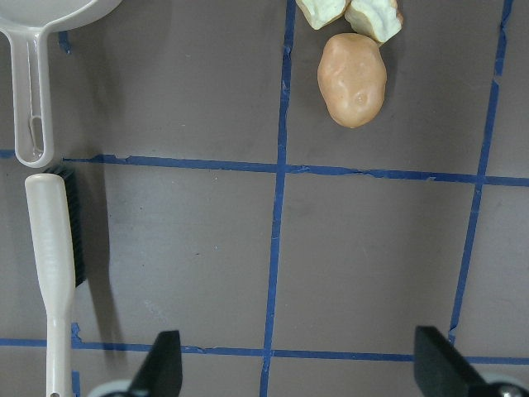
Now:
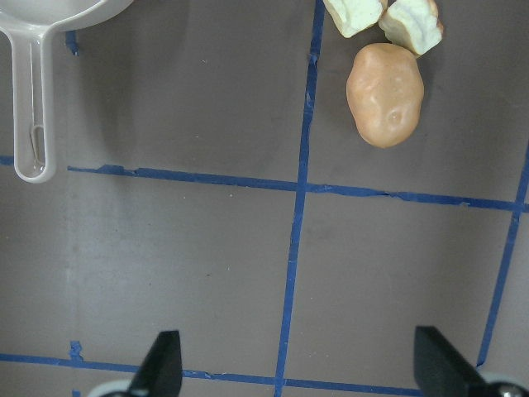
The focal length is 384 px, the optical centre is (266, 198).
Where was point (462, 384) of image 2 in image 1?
on the gripper
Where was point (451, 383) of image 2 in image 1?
on the gripper
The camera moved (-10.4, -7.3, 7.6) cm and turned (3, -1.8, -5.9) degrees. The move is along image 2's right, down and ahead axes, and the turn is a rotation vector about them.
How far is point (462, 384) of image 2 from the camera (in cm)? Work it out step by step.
Same point in image 1: it moves with the camera, so can't triangulate
Depth: about 11.0 cm
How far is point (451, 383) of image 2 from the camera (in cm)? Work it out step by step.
Same point in image 1: it moves with the camera, so can't triangulate
Depth: about 11.5 cm
